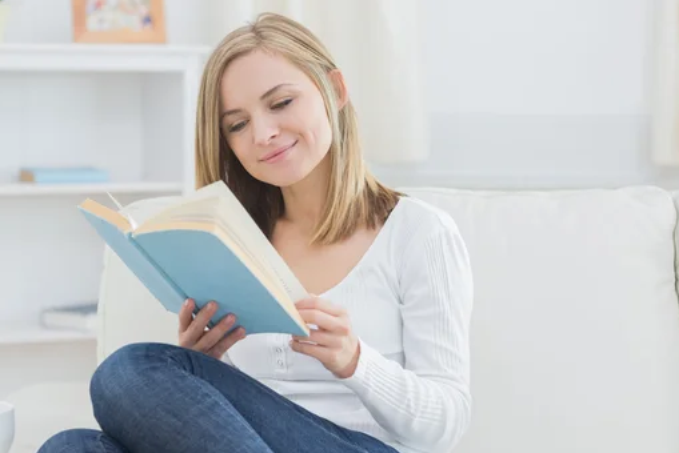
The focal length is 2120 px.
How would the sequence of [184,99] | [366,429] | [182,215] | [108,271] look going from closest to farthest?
[182,215] → [366,429] → [108,271] → [184,99]

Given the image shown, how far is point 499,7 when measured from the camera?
552cm

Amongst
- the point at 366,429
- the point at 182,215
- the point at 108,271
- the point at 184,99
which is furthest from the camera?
the point at 184,99

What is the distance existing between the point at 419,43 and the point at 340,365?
2817mm

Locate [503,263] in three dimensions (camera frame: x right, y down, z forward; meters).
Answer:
(0.24, 0.05, 3.09)

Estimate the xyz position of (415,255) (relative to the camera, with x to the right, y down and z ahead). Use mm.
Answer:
(98, 37, 2751)

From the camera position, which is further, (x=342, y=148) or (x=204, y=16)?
(x=204, y=16)

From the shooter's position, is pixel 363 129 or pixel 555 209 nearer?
pixel 555 209

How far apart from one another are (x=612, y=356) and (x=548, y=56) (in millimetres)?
2628

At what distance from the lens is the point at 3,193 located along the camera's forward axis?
4.78 m

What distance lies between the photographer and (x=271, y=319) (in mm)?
2305

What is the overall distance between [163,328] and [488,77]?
253 cm

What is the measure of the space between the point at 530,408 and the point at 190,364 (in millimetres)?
669

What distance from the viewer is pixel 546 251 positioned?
3096 millimetres

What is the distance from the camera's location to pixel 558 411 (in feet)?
9.79

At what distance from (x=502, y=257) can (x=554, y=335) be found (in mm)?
148

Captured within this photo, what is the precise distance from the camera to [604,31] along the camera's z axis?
5.58 m

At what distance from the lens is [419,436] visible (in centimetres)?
261

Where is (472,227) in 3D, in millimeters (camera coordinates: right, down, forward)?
(198, 1, 3149)

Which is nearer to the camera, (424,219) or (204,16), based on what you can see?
(424,219)

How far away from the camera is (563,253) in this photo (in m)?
3.09

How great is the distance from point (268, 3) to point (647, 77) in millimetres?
1082

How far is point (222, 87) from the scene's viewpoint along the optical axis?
2839mm
